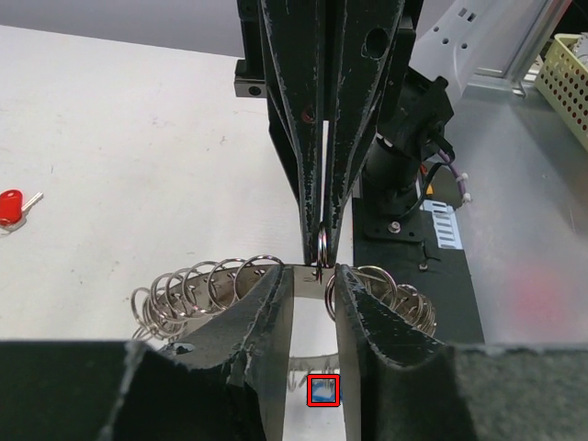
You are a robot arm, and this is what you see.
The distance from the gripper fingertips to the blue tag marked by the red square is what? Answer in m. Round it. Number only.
0.22

